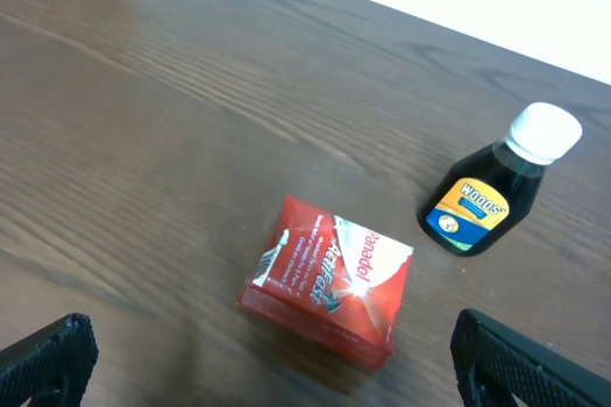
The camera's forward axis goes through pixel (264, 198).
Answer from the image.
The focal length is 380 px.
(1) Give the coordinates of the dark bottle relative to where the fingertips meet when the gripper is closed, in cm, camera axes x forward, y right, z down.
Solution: (13.9, 13.5, -3.1)
